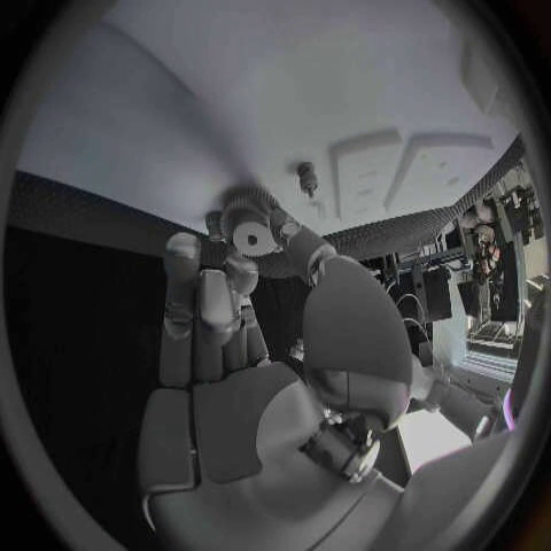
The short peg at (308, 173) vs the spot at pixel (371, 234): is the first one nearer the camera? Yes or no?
yes
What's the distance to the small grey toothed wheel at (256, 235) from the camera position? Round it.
13 cm
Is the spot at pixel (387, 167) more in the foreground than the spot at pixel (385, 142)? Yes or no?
no
